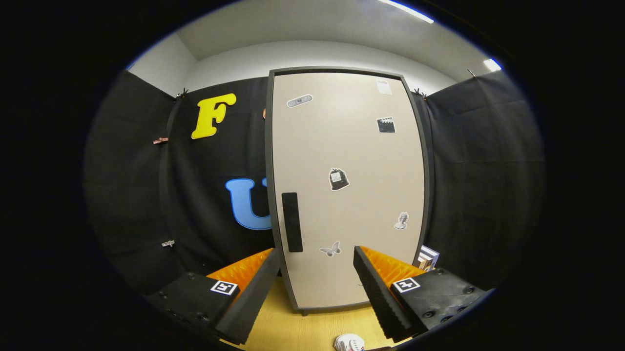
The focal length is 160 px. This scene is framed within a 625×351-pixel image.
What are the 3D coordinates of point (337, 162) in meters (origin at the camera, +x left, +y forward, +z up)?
(-0.042, 0.310, 0.044)

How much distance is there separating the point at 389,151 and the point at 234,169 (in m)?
0.69

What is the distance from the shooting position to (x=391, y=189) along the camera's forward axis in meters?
0.32

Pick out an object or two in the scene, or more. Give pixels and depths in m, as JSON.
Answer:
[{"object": "dark handle", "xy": [292, 222], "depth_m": 0.312}, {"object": "door", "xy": [349, 187], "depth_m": 0.314}]

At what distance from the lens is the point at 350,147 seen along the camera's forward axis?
30.9 centimetres

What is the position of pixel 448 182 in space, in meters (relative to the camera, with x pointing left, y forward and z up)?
(-0.863, 0.776, -0.004)

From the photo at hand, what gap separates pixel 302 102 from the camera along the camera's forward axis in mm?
304

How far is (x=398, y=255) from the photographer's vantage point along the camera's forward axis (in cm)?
32.7

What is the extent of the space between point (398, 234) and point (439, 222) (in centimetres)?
85.1

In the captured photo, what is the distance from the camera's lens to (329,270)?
32.7 centimetres

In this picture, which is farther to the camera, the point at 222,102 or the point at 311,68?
the point at 222,102

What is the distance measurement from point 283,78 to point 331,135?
20.8 cm

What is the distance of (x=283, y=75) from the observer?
0.30m

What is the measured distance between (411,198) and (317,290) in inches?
14.23

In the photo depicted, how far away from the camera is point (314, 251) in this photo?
1.052 ft

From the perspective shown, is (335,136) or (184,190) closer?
(335,136)

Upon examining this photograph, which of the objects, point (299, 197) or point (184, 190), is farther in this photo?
point (184, 190)

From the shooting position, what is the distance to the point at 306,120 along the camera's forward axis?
0.31 m
